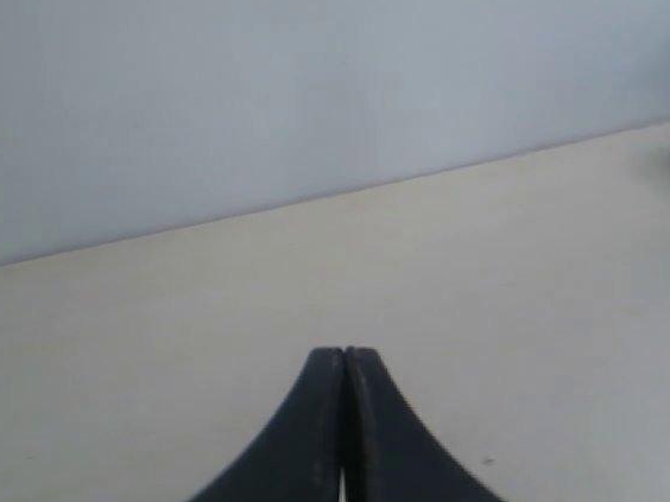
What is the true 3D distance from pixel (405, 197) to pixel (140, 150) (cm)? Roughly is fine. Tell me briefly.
About 33 cm.
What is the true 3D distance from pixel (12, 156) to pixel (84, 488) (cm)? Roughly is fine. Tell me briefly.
About 31 cm.
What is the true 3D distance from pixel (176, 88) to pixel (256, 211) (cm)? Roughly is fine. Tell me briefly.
About 18 cm.
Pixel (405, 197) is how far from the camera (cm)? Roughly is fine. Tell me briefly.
Looks like 75 cm.
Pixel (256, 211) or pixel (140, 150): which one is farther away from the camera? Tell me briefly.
Pixel (256, 211) is the farther one.
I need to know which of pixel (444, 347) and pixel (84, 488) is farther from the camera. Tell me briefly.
That would be pixel (444, 347).
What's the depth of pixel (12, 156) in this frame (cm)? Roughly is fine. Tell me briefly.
Somewhere near 55 cm.
